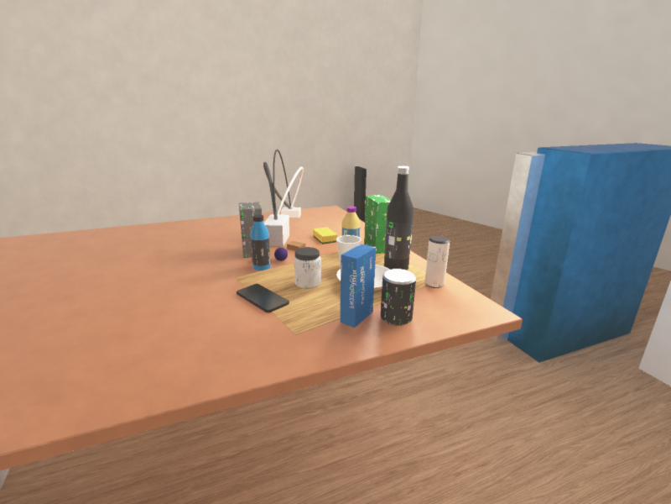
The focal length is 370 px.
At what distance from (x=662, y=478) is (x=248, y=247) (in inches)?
70.27

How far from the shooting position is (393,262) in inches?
43.49

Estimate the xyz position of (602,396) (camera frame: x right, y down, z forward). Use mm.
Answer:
(1313, 711, 1842)

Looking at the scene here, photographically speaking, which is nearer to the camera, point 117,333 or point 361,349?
point 361,349

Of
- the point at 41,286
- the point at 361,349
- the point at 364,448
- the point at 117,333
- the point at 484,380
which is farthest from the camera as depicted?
the point at 484,380

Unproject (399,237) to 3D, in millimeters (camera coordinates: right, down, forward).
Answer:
(184, -42, 1073)

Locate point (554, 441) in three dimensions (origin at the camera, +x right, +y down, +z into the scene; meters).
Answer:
(0.934, 0.805, 1.595)

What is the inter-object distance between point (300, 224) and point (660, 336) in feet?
6.322

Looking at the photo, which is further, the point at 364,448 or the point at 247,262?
the point at 364,448

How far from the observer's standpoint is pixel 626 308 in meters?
2.237

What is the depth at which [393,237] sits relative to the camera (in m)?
1.078

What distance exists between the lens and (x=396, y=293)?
0.809 metres

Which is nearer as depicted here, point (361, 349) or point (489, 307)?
point (361, 349)

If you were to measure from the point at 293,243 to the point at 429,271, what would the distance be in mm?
492

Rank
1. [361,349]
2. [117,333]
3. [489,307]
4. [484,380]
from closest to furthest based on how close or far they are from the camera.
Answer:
[361,349]
[117,333]
[489,307]
[484,380]

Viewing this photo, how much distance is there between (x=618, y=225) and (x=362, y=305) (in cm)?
178.5

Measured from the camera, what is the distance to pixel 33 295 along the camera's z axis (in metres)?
0.965

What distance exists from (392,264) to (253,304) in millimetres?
426

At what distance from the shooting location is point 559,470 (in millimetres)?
1466

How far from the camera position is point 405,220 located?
1056 millimetres

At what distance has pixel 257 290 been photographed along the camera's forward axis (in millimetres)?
980

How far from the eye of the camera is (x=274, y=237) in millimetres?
1290

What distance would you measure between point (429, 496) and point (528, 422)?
63.4 cm
